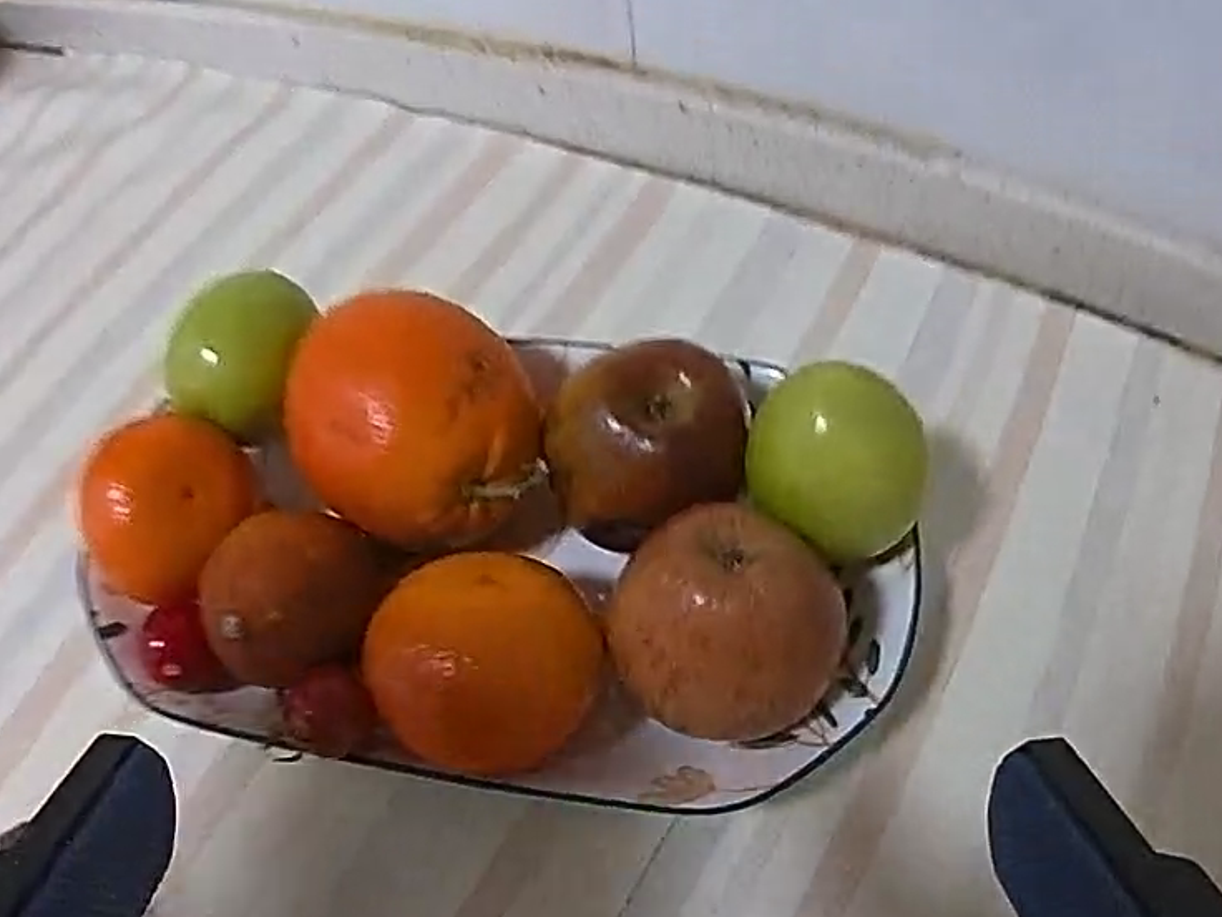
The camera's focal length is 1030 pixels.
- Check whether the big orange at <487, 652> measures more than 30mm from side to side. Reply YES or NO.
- YES.
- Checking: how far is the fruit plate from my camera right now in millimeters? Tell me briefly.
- The fruit plate sits about 285mm away.
